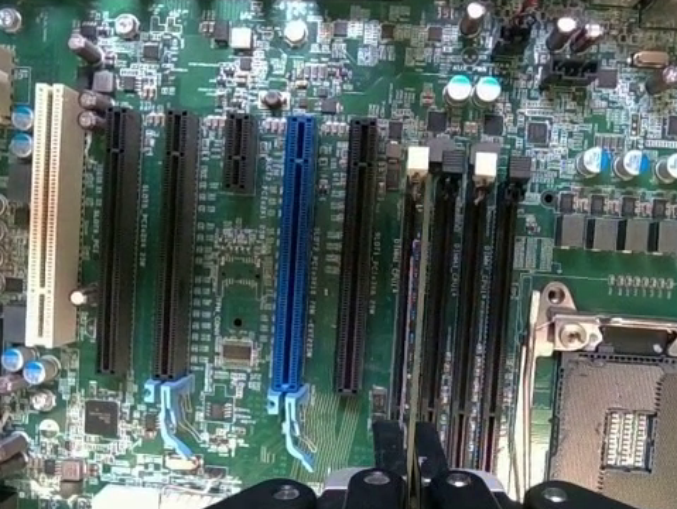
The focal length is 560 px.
lens-to-pixel <448, 127> distance: 18.8 cm
camera range to pixel <605, 446>: 18.1 cm
sensor-to-pixel <233, 183> distance: 18.8 cm
pixel <423, 31> range from camera: 18.9 cm
depth reading for pixel <409, 273>: 18.7 cm
pixel <300, 113> depth: 19.3 cm
